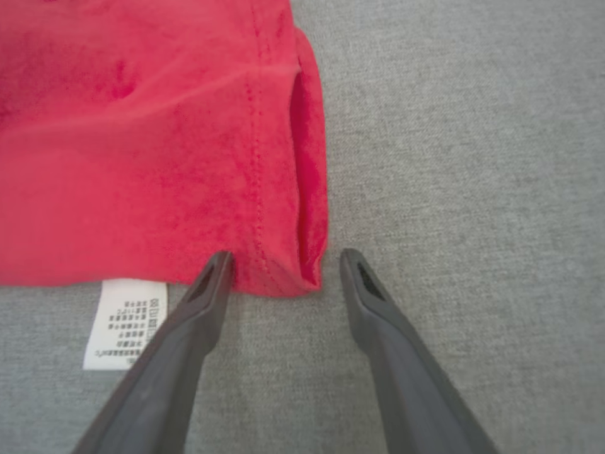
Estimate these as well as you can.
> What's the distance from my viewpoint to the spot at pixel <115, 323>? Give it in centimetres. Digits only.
10.8
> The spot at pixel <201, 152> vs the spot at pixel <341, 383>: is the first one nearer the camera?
No
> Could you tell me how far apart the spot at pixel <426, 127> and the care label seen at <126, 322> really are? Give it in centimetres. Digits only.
13.0
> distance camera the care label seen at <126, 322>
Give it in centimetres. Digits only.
10.8
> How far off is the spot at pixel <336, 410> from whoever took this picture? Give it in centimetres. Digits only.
9.0
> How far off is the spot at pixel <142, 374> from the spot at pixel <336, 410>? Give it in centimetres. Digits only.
5.8
